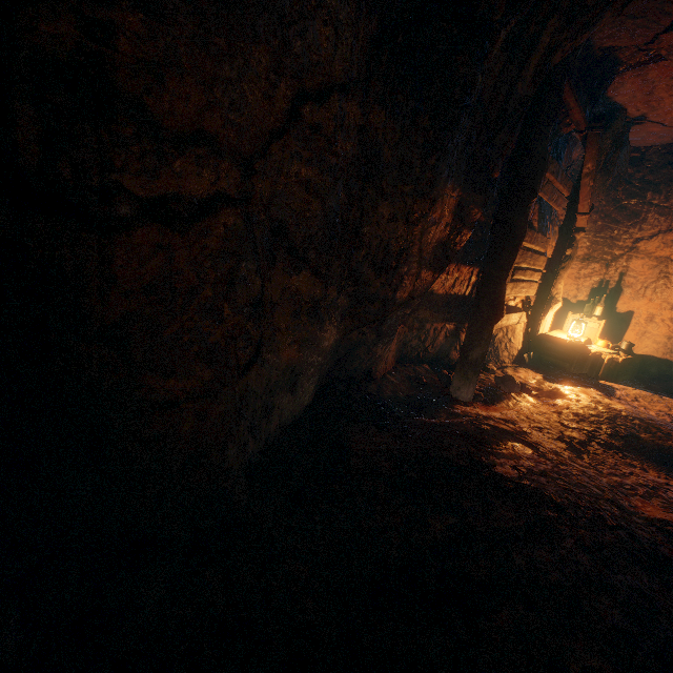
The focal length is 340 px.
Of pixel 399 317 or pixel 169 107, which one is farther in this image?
pixel 399 317

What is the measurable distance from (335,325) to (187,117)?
243 cm

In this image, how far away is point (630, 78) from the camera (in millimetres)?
4781

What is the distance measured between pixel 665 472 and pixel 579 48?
4613mm

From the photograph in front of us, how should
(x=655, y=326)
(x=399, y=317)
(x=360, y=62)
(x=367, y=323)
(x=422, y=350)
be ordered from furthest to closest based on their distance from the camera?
(x=655, y=326)
(x=422, y=350)
(x=399, y=317)
(x=367, y=323)
(x=360, y=62)

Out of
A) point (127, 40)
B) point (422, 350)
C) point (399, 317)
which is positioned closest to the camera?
point (127, 40)

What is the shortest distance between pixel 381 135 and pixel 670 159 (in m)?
7.28

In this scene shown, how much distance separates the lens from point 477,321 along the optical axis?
4340mm

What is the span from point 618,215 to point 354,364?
283 inches

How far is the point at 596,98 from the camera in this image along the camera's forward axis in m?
4.84

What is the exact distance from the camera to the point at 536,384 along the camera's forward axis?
5488mm

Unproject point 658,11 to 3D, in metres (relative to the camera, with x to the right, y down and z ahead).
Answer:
(3.37, -3.40, 3.52)

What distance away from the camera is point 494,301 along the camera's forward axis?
13.8ft

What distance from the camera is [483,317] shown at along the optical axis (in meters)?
4.29

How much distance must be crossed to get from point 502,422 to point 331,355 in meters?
2.28

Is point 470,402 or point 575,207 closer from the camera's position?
point 470,402

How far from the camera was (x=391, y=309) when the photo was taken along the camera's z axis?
13.9 feet

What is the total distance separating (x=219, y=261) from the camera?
2.15 meters

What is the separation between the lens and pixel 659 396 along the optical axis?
5.52m

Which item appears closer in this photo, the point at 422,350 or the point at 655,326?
the point at 422,350

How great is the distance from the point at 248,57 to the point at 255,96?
182 millimetres

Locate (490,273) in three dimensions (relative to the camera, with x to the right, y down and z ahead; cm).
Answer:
(191, -77, 416)

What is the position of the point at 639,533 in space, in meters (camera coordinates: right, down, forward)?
(2.33, 1.52, 2.59)
